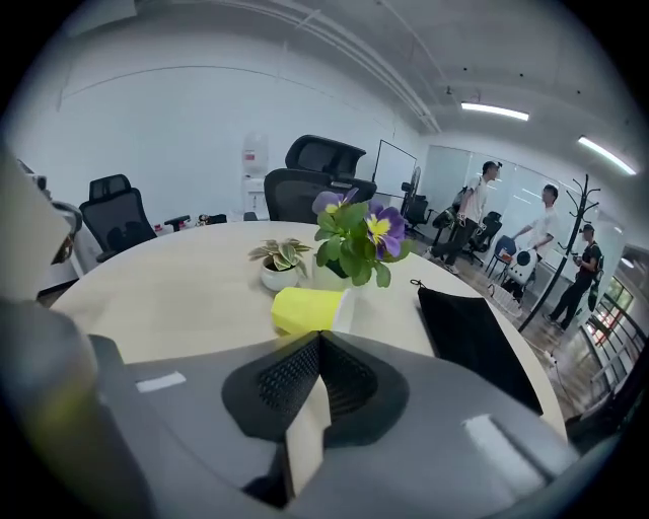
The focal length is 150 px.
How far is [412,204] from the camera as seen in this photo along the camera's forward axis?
128.62 inches

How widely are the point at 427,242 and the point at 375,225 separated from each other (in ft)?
12.60

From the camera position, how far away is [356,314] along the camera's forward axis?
211 millimetres

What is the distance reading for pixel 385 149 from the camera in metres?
2.20

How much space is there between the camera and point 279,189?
50.8 centimetres

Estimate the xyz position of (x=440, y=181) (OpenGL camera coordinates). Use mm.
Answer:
(2985, 1899, -3103)

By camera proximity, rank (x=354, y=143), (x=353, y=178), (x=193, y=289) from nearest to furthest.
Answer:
(x=193, y=289) < (x=353, y=178) < (x=354, y=143)

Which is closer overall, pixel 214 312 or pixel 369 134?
pixel 214 312

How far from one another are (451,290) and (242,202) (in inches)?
74.32

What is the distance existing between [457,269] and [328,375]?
10.134 feet

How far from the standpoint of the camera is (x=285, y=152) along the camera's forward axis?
1648mm

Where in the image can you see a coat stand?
[571,240]

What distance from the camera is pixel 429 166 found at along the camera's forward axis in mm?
3224

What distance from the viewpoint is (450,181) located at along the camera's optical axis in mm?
2900

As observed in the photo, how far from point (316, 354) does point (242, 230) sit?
44.8 cm

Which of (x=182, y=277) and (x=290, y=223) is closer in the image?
(x=182, y=277)

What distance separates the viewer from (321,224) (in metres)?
0.17

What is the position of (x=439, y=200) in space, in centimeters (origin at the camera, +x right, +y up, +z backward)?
(297.8, 144.2, -323.6)
